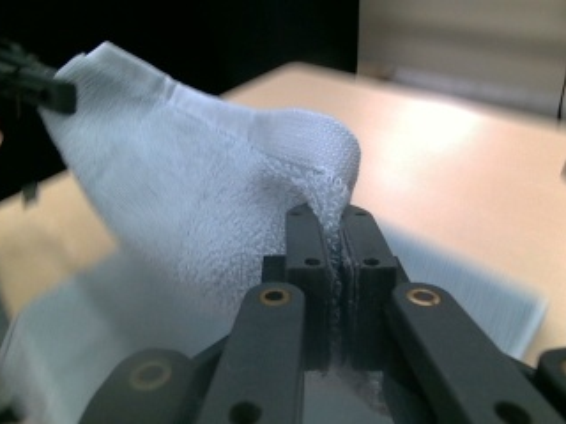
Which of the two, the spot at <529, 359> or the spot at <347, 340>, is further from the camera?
spot at <529, 359>
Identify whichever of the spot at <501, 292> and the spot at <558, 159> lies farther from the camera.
spot at <558, 159>
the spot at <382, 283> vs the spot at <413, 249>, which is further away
spot at <413, 249>
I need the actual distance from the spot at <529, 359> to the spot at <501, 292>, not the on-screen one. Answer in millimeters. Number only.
59
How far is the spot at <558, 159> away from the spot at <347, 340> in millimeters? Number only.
470
